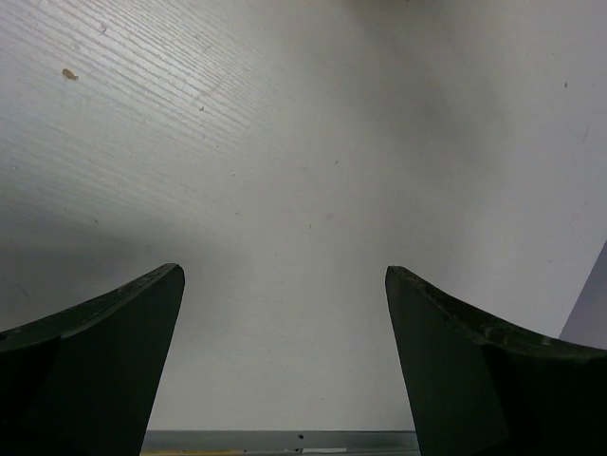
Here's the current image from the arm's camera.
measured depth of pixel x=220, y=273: 26.8 cm.
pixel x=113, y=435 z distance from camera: 9.7 cm.
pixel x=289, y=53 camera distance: 24.9 cm.
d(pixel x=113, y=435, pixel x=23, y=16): 19.0 cm.
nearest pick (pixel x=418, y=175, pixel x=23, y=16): Pixel x=23, y=16.
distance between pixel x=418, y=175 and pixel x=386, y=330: 16.4 cm.
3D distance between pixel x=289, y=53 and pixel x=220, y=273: 15.8 cm.
